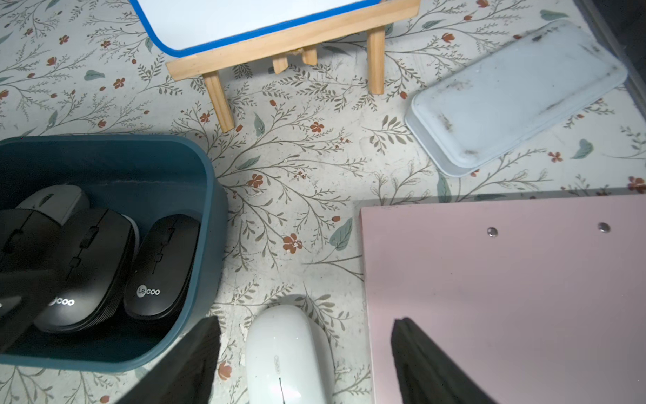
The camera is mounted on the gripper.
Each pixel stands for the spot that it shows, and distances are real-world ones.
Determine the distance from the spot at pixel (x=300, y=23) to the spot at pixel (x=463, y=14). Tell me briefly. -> About 9.8in apart.
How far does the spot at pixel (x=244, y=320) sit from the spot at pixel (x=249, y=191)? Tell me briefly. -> I'd say 4.6in.
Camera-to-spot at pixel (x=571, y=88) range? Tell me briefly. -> Its depth is about 9.5in.
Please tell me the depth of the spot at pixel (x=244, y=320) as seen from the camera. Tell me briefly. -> I'd say 8.5in.
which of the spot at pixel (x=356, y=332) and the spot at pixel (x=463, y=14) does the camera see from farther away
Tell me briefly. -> The spot at pixel (x=463, y=14) is further.
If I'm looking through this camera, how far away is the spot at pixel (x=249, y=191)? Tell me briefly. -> 9.9in from the camera.
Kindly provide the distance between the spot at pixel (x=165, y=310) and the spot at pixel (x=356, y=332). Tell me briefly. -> Roughly 6.4in in a straight line.
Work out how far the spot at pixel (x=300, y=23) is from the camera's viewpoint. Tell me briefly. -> It's 8.0in away.
